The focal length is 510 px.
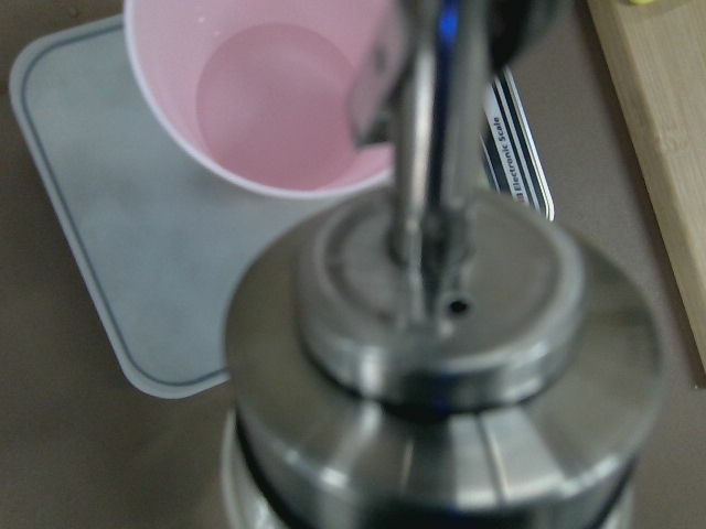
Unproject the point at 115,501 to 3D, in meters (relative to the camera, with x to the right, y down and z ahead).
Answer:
(-0.108, 0.108, 0.230)

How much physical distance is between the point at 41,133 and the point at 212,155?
63 mm

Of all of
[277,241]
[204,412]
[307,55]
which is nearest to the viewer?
[277,241]

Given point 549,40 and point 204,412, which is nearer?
point 204,412

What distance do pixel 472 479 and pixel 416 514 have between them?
11 mm

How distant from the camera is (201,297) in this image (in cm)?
19.7

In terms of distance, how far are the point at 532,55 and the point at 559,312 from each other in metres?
0.207

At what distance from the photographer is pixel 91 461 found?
0.745 feet

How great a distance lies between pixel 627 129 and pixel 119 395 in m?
0.286

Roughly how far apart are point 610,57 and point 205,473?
288mm

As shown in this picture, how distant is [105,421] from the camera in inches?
8.96

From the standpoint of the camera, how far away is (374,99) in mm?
95

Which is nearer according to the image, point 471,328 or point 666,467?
point 471,328

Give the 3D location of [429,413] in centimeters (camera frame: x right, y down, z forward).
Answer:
(1.3, 2.7, 9.0)

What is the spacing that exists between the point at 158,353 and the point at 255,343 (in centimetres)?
10.8

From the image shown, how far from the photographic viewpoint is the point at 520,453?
8.7 cm

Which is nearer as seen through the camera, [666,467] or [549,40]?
[549,40]

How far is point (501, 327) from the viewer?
3.63 inches

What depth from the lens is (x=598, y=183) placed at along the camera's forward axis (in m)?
0.270

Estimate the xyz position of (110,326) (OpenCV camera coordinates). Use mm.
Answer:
(-91, 24, 191)

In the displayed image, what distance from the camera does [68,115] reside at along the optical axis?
7.28 inches

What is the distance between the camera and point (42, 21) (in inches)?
8.49

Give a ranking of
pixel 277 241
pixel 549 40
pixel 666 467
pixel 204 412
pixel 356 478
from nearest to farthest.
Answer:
pixel 356 478 < pixel 277 241 < pixel 204 412 < pixel 549 40 < pixel 666 467
